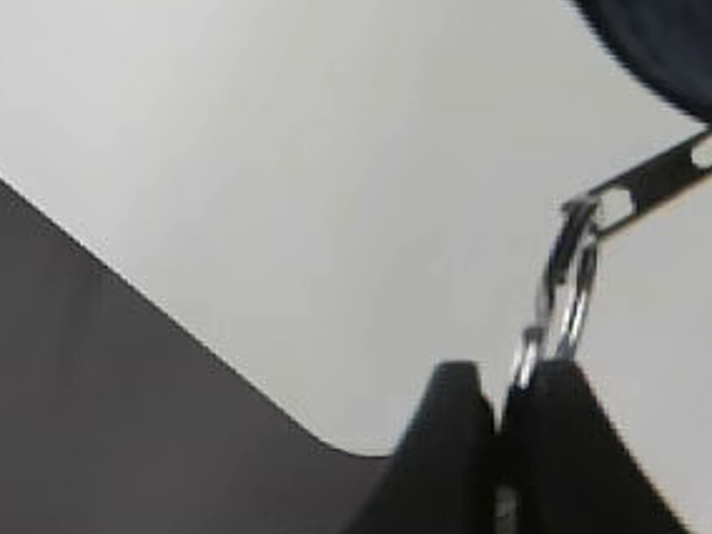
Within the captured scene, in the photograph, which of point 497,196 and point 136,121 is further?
point 136,121

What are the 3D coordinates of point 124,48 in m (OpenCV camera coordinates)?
(-0.073, -0.069, 0.398)

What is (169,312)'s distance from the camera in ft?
1.26

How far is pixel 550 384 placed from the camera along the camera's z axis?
109mm

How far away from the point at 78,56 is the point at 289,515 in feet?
1.88

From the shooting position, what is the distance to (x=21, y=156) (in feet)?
1.49

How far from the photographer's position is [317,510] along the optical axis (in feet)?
3.12

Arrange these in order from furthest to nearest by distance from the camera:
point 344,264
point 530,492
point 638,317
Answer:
point 344,264, point 638,317, point 530,492

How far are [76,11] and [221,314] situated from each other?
126 mm

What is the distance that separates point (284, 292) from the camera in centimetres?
33.9

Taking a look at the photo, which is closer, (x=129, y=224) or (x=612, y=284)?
(x=612, y=284)

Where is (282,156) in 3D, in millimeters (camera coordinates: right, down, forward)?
(-20, -30, 338)

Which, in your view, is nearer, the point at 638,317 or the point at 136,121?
the point at 638,317

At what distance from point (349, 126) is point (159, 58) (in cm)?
9.3

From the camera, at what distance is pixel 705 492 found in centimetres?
23.8

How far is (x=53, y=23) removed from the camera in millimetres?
432

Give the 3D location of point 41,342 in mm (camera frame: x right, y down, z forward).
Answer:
(-179, 42, 744)

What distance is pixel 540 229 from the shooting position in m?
0.27

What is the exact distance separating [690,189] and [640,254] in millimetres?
20

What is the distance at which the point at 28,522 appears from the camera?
0.79m

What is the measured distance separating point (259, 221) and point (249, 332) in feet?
0.10

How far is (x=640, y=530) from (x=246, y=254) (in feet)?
0.89

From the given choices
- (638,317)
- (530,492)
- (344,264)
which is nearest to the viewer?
(530,492)
